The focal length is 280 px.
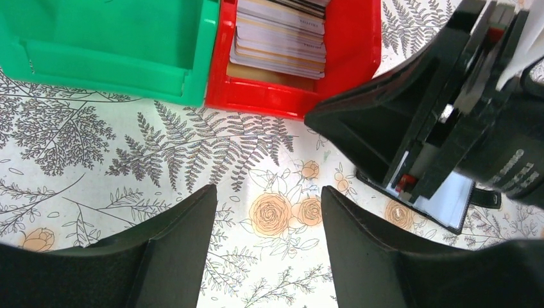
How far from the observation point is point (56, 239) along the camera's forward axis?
19.8 centimetres

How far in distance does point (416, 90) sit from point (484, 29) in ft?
0.114

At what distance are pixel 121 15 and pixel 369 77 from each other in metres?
0.206

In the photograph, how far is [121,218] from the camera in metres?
0.212

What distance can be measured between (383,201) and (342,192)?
0.051 meters

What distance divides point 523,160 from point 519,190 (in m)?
0.018

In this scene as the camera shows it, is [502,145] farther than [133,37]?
No

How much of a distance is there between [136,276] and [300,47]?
9.42 inches

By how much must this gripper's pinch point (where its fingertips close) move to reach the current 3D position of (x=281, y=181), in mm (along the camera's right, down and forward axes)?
(10, 4, 108)

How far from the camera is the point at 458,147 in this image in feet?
0.414

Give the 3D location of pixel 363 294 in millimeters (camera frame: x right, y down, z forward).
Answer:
(28, 42, 84)

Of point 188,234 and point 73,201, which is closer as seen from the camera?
point 188,234

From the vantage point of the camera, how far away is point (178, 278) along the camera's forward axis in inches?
3.58

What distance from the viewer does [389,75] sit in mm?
174

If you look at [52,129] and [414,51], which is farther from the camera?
[414,51]

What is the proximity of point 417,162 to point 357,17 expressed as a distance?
13.5 centimetres

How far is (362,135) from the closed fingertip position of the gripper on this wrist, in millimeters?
78

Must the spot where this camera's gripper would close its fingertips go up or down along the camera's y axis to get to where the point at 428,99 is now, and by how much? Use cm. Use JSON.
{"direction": "up", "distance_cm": 4.5}

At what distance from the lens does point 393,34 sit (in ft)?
1.028

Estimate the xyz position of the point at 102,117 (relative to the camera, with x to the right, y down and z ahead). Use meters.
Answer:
(-0.133, -0.031, 0.213)

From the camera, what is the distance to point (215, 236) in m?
0.234

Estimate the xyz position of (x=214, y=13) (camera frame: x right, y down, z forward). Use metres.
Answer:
(-0.036, -0.088, 0.168)

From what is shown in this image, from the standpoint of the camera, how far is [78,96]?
0.209 metres

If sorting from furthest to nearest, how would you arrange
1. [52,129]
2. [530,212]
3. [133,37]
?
[530,212] > [133,37] > [52,129]

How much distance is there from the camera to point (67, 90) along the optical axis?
20.6 centimetres

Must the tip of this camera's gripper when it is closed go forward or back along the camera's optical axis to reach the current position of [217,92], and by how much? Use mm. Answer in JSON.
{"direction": "forward", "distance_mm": 52}

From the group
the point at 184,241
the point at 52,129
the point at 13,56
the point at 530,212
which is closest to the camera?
the point at 184,241
